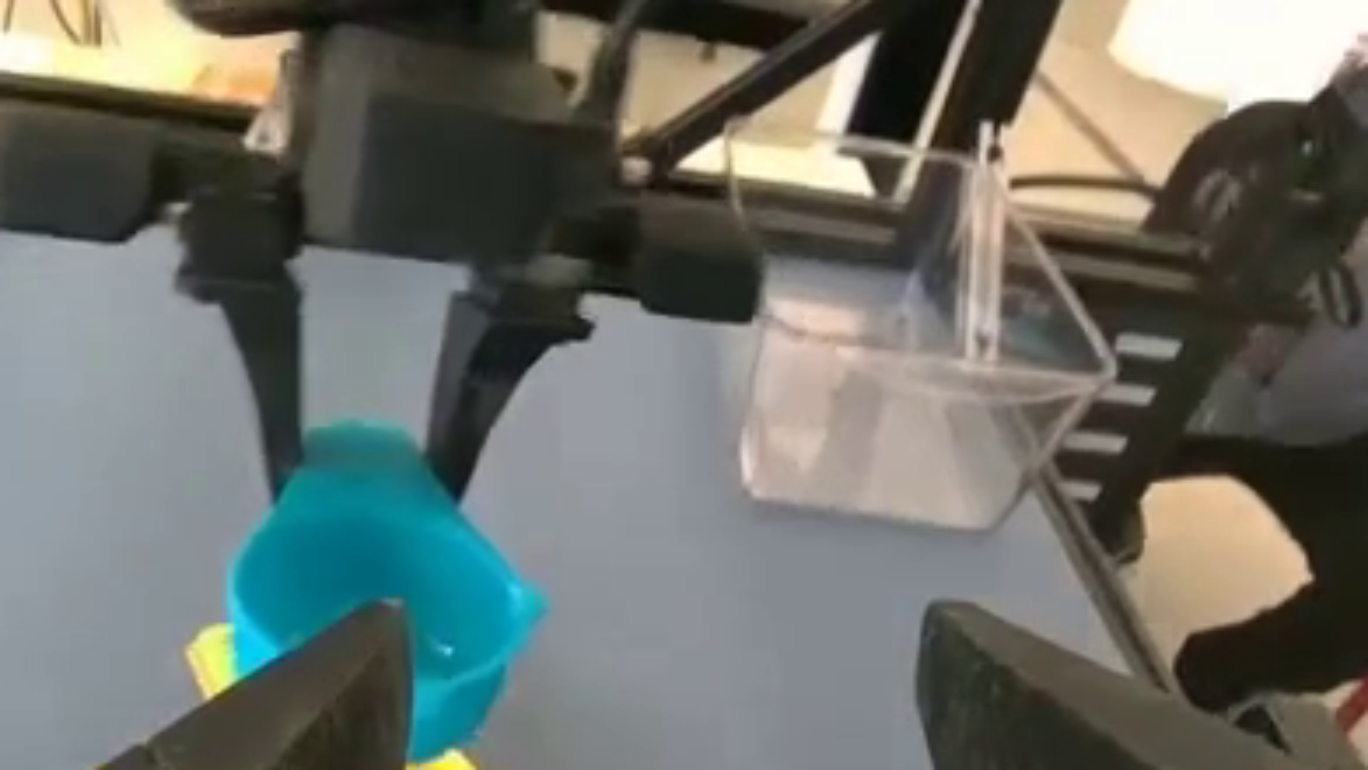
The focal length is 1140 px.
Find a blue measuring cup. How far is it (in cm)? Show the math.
Location: (365, 540)
Endpoints: (267, 522), (513, 656)
Size in the image = √((513 - 267)² + (656 - 522)²) = 280 px
Actual size ≈ 6.5 cm
Distance = focal length × actual size / size in the image = 1140 × 6.5 / 280 = 26.5 cm
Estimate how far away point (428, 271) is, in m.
0.635
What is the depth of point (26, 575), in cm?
41.6
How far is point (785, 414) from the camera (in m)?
0.487
